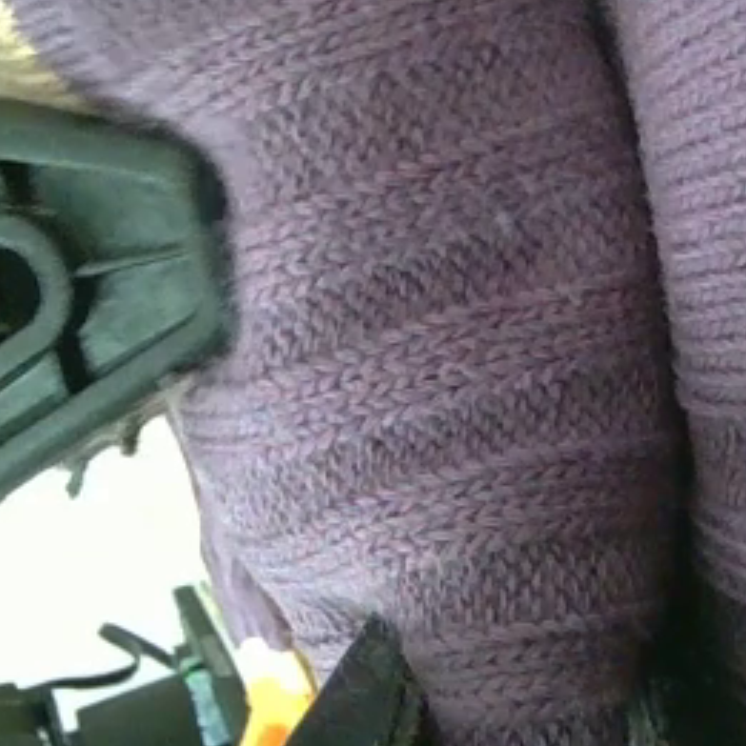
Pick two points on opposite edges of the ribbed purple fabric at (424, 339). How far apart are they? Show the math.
Physical size: about 3.8 cm
Edge pixels: (184, 435), (649, 251)
Size in pixels = sqrt((649 - 184)^2 + (435 - 251)^2) = 500 px
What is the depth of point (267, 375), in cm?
7.9
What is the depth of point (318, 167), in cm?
7.6
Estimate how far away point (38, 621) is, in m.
0.769
